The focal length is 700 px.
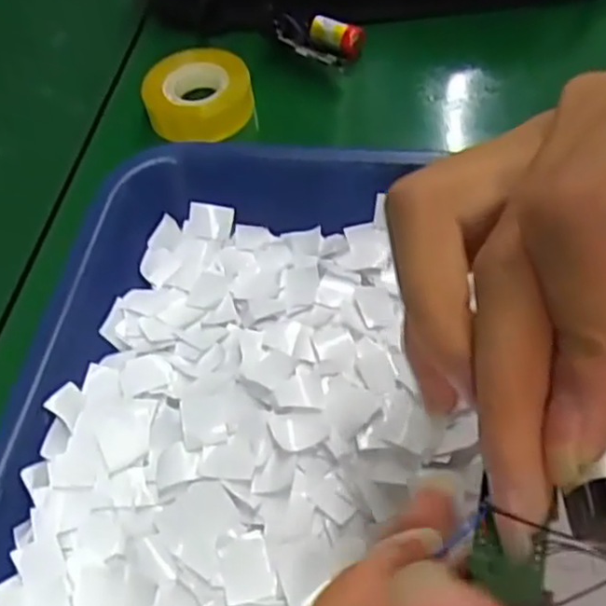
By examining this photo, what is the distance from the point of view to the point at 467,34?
0.428 metres

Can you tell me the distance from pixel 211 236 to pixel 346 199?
0.064 metres

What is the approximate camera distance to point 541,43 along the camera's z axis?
0.430 m

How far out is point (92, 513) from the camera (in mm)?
234

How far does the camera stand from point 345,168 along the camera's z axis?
0.309m

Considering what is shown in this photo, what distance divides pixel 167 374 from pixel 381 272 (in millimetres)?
98

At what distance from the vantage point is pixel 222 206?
320 mm

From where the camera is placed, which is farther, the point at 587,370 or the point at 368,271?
the point at 368,271

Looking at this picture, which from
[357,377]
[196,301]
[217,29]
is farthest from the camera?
[217,29]

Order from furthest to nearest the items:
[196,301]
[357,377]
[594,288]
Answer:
[196,301]
[357,377]
[594,288]

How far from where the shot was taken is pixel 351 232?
31.3cm

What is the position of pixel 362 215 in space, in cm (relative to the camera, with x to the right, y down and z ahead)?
(2.7, -3.9, 31.2)

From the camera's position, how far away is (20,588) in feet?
0.737

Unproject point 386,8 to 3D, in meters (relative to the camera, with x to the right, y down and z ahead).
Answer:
(0.050, -0.177, 0.416)

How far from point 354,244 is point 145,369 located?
0.105m

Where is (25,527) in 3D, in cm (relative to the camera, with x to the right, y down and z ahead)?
(-9.1, 7.4, 23.1)

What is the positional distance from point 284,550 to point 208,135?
0.740 feet

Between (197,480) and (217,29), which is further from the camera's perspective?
(217,29)

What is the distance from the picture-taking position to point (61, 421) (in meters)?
0.250

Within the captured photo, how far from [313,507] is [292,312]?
3.23 inches

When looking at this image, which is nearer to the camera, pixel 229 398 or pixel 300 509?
pixel 300 509

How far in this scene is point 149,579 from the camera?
22.2cm

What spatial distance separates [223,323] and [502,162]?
0.490 ft
